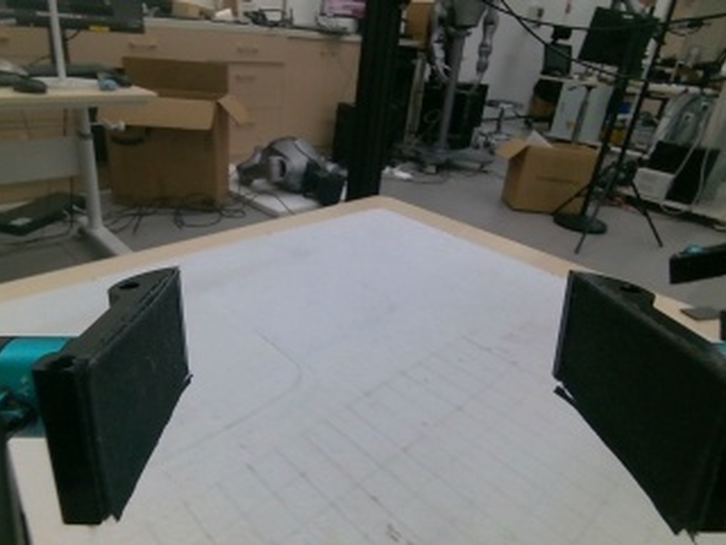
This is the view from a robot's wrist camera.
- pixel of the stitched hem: Not visible
